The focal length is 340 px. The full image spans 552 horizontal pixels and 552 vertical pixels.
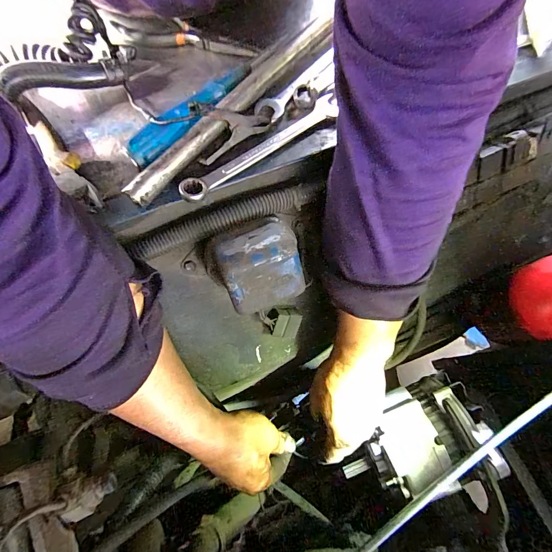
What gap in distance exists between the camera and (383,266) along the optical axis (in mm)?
276

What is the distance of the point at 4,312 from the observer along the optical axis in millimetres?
193

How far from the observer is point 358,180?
24.1 cm

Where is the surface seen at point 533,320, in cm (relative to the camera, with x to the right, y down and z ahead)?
(27.7, 4.8, 36.6)

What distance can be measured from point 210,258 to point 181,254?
35 mm

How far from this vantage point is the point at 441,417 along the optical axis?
0.408m

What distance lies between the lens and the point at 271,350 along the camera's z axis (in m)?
0.406

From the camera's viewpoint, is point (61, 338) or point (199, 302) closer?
point (61, 338)

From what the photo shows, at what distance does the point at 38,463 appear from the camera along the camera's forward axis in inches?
9.64

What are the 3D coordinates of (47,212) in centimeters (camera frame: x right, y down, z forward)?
(-14.0, -3.9, 20.8)

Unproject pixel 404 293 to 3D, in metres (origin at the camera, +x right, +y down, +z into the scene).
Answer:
(0.112, 0.016, 0.297)

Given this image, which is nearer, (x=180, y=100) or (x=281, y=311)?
(x=180, y=100)

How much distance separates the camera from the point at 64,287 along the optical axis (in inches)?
8.37

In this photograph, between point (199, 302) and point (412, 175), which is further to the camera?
point (199, 302)

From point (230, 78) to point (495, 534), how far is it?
569mm

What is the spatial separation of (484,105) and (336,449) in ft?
1.101

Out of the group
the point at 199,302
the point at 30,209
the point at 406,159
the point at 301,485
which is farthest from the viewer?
the point at 301,485

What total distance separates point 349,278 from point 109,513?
0.303 metres

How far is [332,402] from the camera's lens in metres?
0.361

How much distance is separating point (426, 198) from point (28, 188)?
0.829 ft

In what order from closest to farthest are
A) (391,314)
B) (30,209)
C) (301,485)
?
1. (30,209)
2. (391,314)
3. (301,485)

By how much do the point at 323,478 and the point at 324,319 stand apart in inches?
9.16

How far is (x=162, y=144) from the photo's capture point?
27.8 centimetres
